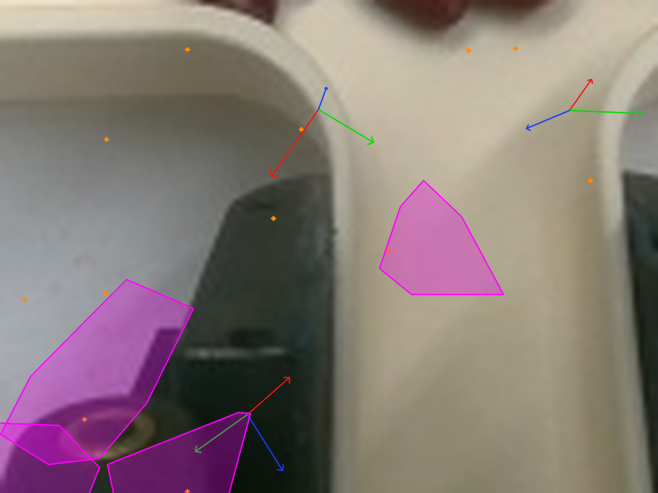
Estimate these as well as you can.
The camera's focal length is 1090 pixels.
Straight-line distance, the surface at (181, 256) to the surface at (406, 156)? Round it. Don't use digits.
Three centimetres

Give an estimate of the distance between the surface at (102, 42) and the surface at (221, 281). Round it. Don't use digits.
Three centimetres

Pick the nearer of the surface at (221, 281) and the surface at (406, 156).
The surface at (221, 281)

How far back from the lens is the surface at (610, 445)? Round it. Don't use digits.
Ten centimetres

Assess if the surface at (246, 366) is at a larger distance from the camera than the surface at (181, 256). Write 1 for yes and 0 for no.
0

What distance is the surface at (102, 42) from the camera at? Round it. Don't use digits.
Ten centimetres

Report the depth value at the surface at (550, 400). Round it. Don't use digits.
Ten centimetres

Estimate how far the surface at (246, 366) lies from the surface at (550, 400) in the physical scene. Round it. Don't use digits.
Four centimetres

